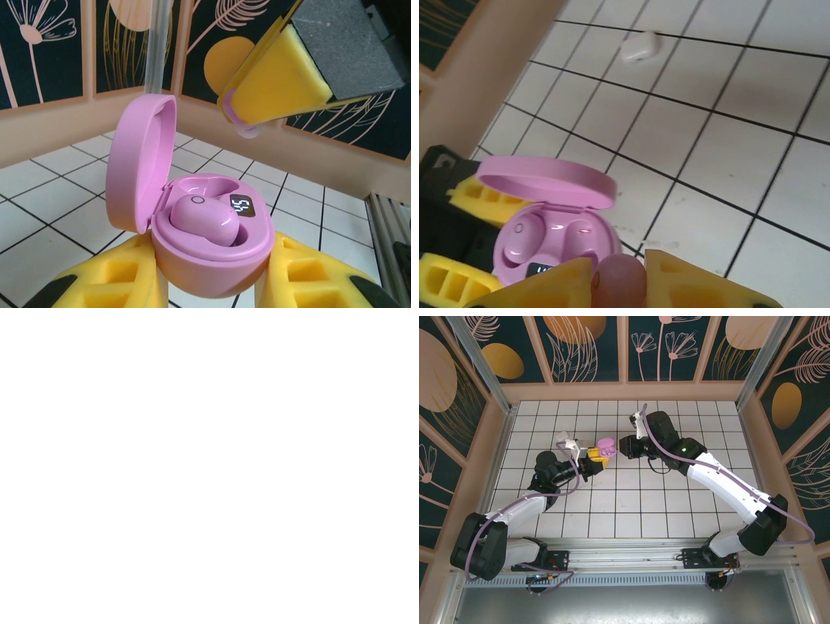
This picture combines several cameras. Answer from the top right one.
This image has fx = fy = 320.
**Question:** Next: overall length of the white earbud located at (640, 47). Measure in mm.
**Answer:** 68 mm

